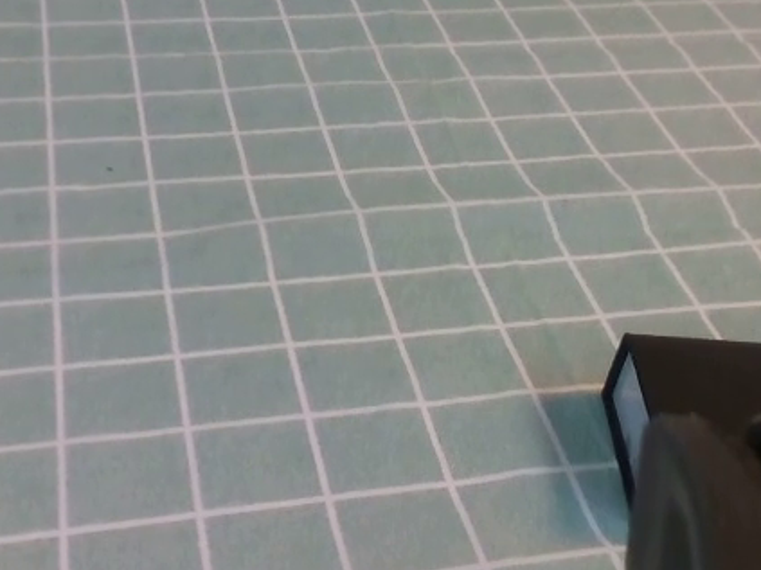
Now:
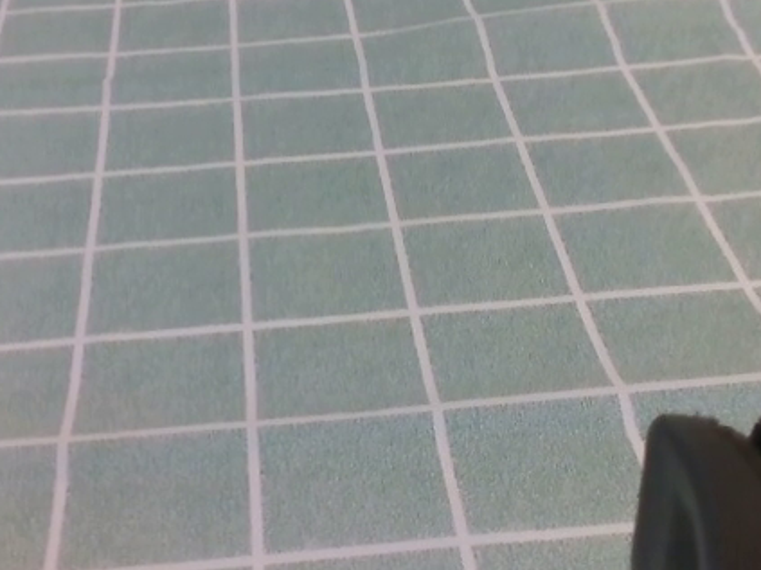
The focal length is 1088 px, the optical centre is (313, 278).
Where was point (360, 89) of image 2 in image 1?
[162, 290]
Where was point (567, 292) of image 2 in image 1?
[319, 493]
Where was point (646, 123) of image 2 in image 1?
[389, 330]
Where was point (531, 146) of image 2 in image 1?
[299, 352]
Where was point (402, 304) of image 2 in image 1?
[190, 507]
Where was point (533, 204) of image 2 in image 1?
[298, 408]
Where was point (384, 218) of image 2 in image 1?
[178, 423]
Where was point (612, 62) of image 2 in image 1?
[366, 268]
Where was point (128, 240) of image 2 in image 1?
out of view
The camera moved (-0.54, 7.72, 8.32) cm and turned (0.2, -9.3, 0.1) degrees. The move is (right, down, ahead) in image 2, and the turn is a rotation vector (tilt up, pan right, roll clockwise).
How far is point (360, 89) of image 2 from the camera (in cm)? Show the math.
Same point in image 1: (162, 290)
Lens distortion: small
Corrected for the turn = (162, 290) rotated by (-0.2, 9.3, -0.1) degrees = (340, 294)
Disparity in y = 294 - 89 = 205 px
Pixels from centre = 294 - 278 = 16 px
Depth = (focal length * move down - pixels from centre * move ahead) / disparity = (1088 * 7.72 - 16 * 8.32) / 205 = (8399.36 - 133.12) / 205 = 8266.24 / 205 = 40.3 cm
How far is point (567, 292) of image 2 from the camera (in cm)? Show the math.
Same point in image 1: (319, 493)
Lens distortion: small
Corrected for the turn = (319, 493) rotated by (-0.2, 9.3, -0.1) degrees = (498, 500)
Disparity in y = 500 - 292 = 208 px
Pixels from centre = 500 - 278 = 222 px
Depth = (focal length * move down - pixels from centre * move ahead) / disparity = (1088 * 7.72 - 222 * 8.32) / 208 = (8399.36 - 1847.04) / 208 = 6552.32 / 208 = 31.5 cm
